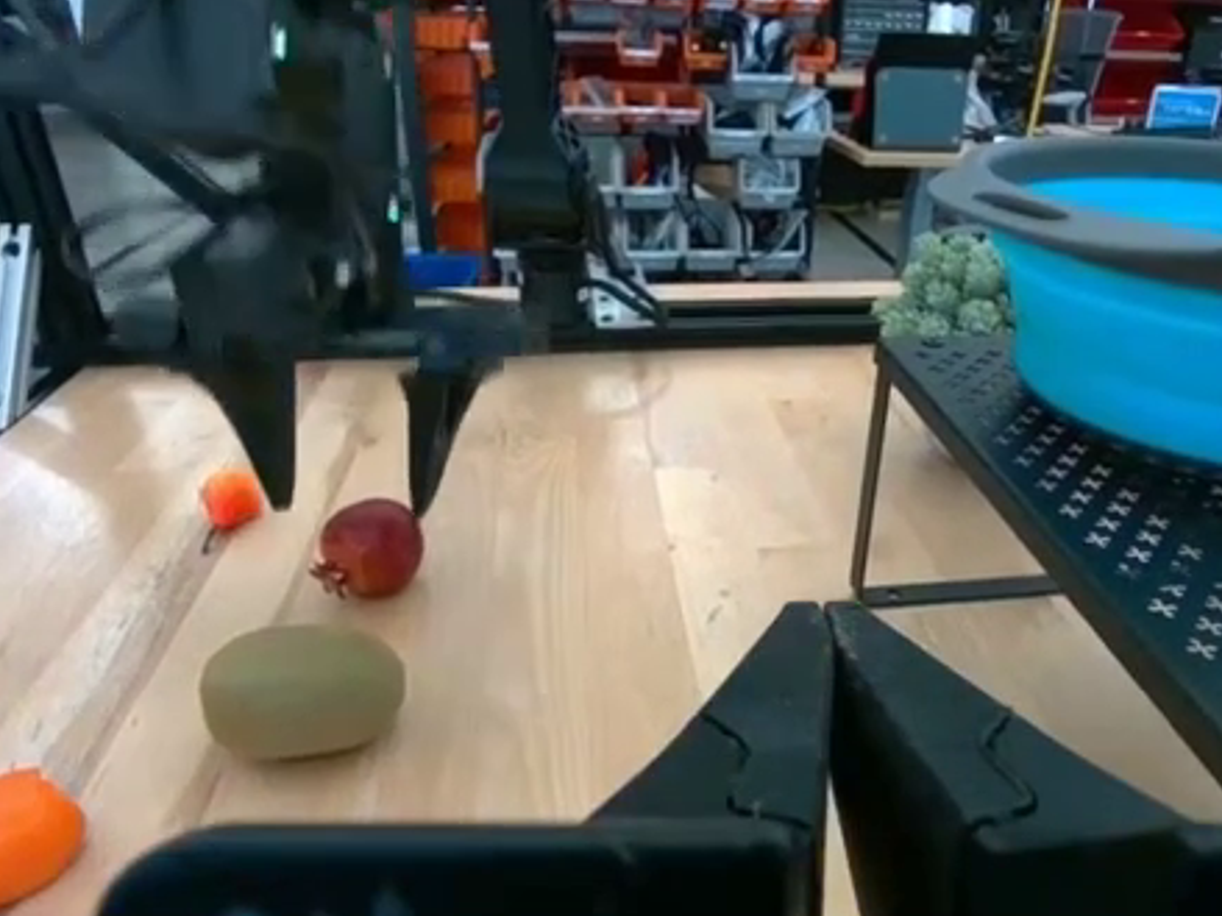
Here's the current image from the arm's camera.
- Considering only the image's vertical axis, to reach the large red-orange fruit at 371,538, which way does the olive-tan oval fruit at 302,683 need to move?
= up
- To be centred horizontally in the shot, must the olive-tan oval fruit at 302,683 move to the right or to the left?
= right
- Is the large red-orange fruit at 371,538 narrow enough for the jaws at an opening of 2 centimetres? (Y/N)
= N.
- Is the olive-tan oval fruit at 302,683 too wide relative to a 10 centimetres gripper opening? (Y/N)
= N.
